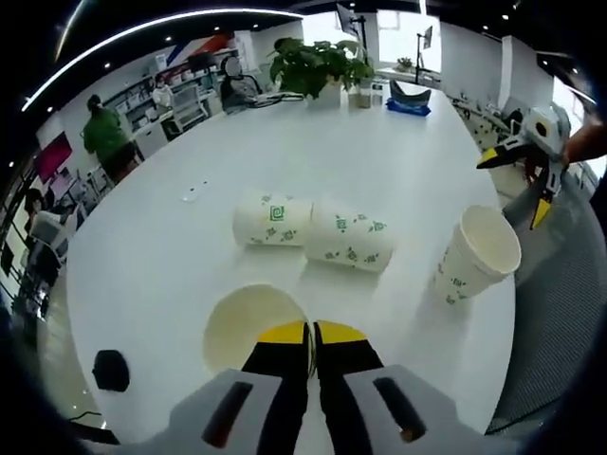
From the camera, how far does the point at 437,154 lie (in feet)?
1.266

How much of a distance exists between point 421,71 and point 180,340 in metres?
3.593

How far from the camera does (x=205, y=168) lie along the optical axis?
1.460ft

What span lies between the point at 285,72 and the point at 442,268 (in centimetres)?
75.6

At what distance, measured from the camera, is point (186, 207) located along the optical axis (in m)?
0.344

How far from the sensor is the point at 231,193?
1.151ft

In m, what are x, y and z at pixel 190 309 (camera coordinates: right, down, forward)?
(-0.147, 0.103, 0.205)

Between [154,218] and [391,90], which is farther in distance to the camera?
[391,90]

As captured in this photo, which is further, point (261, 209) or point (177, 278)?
point (177, 278)

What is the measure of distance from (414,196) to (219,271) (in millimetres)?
315

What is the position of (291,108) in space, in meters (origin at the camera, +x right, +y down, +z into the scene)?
(-0.066, -0.481, 0.713)

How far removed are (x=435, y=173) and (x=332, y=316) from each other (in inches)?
13.17

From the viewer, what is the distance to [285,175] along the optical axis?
0.367m

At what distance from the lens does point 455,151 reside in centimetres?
39.7

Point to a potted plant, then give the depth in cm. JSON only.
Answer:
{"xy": [313, 62], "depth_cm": 48.3}

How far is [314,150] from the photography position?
426mm

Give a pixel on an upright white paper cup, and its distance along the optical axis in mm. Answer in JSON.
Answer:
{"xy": [245, 322], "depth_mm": 116}

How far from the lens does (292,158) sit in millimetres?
410

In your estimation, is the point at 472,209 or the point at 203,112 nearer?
the point at 472,209

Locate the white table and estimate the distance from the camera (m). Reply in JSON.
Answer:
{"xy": [285, 142], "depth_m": 0.472}
